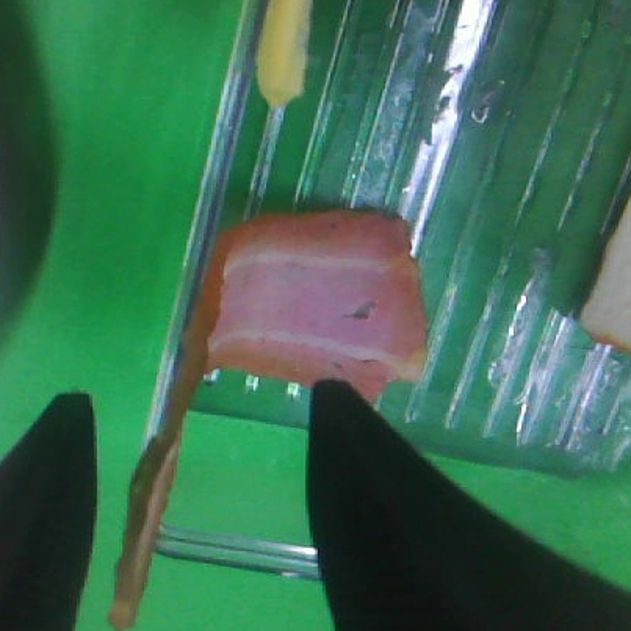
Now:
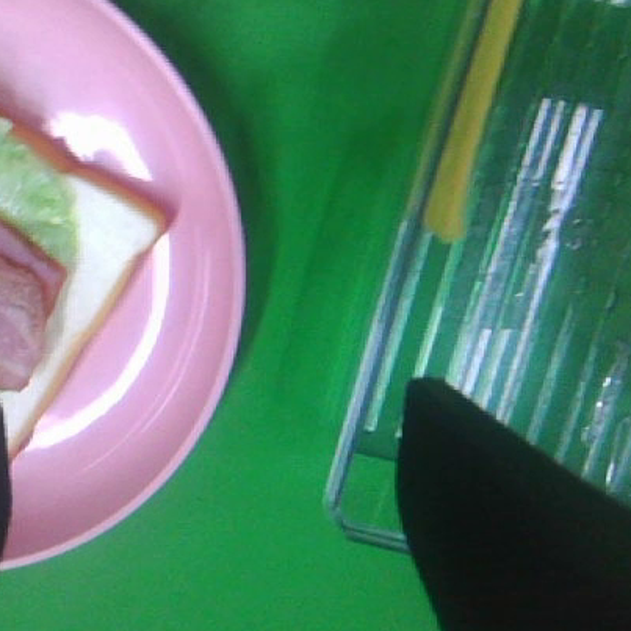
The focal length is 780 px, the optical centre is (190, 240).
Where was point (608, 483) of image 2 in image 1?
[519, 431]
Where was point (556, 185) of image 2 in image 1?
[459, 30]
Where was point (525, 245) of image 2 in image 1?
[413, 118]
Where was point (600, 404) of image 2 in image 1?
[512, 332]
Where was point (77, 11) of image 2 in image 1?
out of view
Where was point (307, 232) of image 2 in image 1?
[110, 109]
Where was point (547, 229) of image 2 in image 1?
[445, 95]
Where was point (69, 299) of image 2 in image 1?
out of view
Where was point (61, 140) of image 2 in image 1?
out of view
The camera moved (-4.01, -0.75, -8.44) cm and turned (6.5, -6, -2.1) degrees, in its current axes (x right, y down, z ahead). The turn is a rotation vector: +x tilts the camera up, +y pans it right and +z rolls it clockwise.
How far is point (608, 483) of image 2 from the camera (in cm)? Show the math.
Same point in image 1: (519, 431)
Lens distortion: small
Corrected for the turn = (519, 431) rotated by (-6.5, 6, 2.1) degrees = (625, 556)
Disparity in y = 556 - 483 = 73 px
Pixels from centre = 556 - 240 = 316 px
Depth = (focal length * move down - pixels from centre * move ahead) / disparity = (780 * (-0.75) - 316 * (-8.44)) / 73 = (-585 - (-2667.04)) / 73 = 2082.04 / 73 = 28.5 cm
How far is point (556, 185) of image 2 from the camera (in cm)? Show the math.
Same point in image 1: (459, 30)
Lens distortion: small
Corrected for the turn = (459, 30) rotated by (-6.5, 6, 2.1) degrees = (553, 127)
Disparity in y = 127 - 185 = -58 px
Pixels from centre = 127 - 240 = -113 px
Depth = (focal length * move down - pixels from centre * move ahead) / disparity = (780 * (-0.75) - (-113) * (-8.44)) / (-58) = (-585 - 953.72) / (-58) = -1538.72 / (-58) = 26.5 cm
